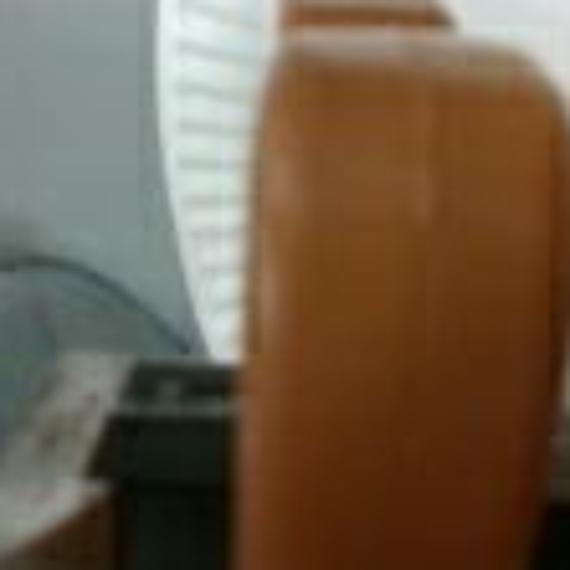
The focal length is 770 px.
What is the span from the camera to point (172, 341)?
248mm

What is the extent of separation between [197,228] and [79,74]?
0.083 meters

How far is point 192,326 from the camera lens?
0.796 feet

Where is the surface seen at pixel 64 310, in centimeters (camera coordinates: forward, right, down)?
(29.0, -8.1, 1.0)

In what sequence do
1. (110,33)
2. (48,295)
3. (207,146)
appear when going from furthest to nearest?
(48,295) > (110,33) > (207,146)

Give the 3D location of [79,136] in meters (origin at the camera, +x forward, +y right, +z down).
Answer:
(0.255, -0.066, -0.048)

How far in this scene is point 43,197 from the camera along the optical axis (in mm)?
281

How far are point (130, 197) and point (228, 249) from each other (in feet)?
0.216

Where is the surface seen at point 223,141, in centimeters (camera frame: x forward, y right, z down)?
(18.5, -1.4, -3.4)

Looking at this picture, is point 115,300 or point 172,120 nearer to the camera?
point 172,120

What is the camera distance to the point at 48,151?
0.270 meters

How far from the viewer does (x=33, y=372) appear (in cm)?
30.6

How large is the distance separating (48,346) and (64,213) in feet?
0.195

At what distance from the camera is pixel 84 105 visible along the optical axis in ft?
0.817

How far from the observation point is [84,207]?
0.265 m

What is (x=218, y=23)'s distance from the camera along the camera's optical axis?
0.570ft

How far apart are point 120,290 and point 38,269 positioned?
0.042 metres

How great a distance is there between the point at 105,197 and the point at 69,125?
2.6cm

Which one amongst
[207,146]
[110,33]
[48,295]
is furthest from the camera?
[48,295]

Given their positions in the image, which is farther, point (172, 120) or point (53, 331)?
point (53, 331)

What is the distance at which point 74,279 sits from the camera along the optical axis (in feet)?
0.903

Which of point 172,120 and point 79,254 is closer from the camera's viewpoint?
point 172,120
